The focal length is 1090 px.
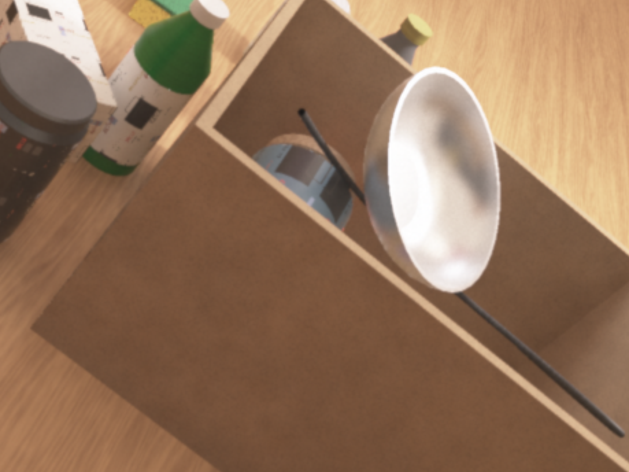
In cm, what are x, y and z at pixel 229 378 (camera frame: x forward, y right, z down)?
(76.1, -5.9, 9.9)

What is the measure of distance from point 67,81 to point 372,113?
0.983 feet

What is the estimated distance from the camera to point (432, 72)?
832 mm

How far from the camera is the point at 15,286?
0.798m

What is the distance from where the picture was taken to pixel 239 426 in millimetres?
782

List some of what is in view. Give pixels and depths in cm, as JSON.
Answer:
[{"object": "jar", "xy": [3, 143], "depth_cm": 72.7}, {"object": "bowl", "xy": [433, 180], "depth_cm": 90.9}]

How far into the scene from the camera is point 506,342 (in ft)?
3.428

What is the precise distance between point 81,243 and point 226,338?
19.1cm

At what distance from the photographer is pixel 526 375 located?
103.0 cm

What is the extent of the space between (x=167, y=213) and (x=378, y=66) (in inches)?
11.95

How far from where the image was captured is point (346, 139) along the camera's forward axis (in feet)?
3.199

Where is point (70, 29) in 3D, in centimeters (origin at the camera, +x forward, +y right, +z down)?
(92.3, -20.7, -17.5)

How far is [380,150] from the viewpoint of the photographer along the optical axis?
782 mm

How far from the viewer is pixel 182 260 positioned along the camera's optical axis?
72.0cm
